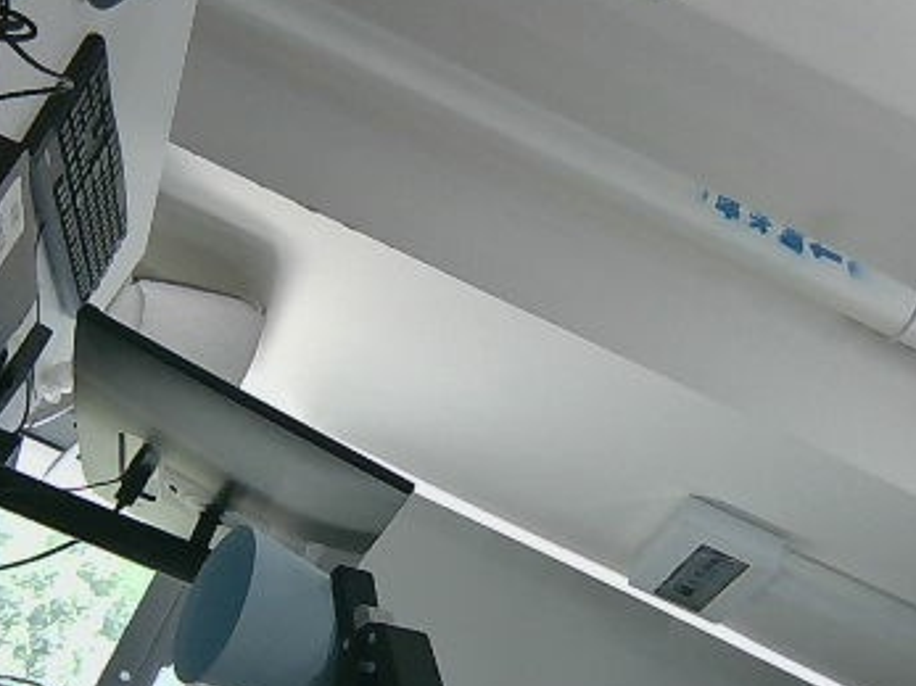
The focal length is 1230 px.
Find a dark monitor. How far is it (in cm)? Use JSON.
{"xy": [236, 457], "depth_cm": 110.6}
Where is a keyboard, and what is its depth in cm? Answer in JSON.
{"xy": [72, 143], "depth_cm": 118.7}
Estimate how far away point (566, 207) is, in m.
2.569
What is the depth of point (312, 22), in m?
2.465
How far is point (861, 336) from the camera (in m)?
2.645
